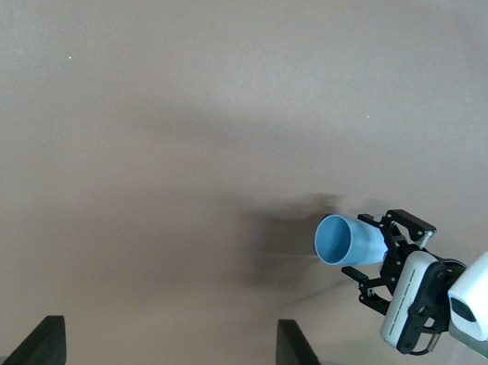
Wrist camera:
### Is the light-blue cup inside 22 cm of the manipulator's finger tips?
No.

